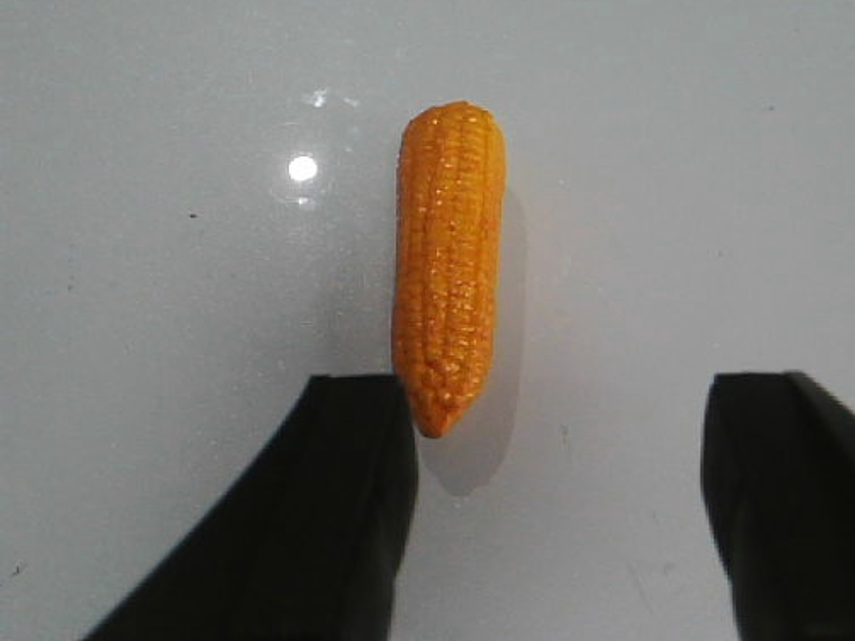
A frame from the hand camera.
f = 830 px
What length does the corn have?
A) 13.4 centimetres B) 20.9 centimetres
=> A) 13.4 centimetres
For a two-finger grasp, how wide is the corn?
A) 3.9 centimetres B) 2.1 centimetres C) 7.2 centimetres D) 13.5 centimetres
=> A) 3.9 centimetres
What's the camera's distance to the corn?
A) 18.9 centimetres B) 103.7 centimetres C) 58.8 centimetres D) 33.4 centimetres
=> D) 33.4 centimetres
